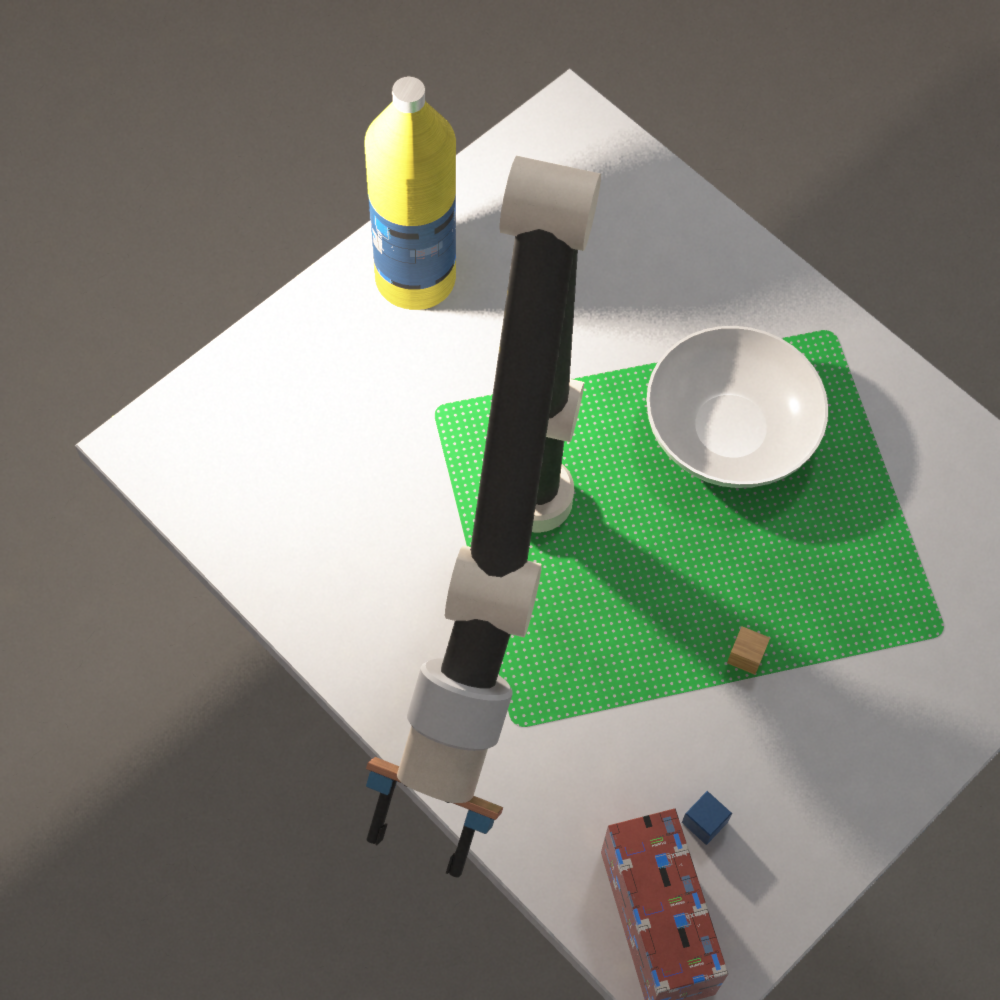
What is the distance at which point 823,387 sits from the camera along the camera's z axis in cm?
185.0

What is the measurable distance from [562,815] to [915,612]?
1.348 feet

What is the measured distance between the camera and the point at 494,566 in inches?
52.47

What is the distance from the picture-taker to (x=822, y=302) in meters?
1.958

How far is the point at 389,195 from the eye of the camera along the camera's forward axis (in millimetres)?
1766

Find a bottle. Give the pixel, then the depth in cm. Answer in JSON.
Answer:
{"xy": [412, 199], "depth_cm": 176.3}

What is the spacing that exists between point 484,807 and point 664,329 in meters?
0.722

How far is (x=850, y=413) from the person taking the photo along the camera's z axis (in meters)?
1.896

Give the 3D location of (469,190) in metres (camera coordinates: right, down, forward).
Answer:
(-0.034, -0.344, 2.013)

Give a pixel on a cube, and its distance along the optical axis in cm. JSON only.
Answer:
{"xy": [706, 817], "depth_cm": 166.7}

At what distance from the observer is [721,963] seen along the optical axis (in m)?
1.550

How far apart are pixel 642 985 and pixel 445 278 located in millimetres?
754

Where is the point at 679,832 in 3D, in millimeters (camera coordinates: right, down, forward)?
(159, 294, 1600)

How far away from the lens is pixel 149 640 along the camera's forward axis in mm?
2692

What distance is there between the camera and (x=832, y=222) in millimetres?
3055

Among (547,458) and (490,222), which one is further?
(490,222)

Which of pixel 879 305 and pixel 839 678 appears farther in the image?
pixel 879 305

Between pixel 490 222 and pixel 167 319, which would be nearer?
pixel 490 222

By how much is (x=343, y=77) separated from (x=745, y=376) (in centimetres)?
150.3
